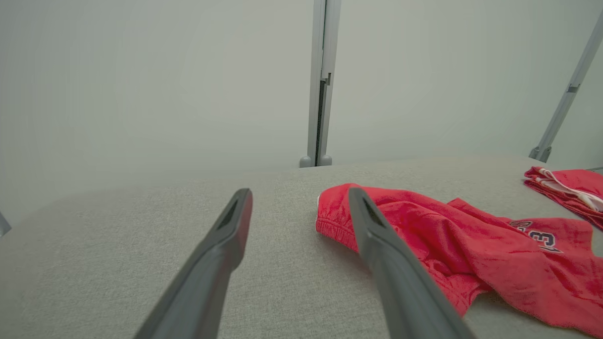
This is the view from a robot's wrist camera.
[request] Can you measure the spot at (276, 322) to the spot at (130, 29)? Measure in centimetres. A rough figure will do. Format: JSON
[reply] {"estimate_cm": 70}
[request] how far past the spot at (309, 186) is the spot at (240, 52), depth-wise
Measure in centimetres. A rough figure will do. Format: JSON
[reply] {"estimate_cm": 23}
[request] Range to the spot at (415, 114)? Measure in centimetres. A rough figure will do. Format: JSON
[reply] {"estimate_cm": 84}
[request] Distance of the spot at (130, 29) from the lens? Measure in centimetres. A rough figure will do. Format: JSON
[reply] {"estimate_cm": 57}
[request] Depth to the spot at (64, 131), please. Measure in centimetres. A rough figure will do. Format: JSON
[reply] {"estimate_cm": 64}
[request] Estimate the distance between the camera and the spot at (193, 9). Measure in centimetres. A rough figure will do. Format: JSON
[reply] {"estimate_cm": 58}
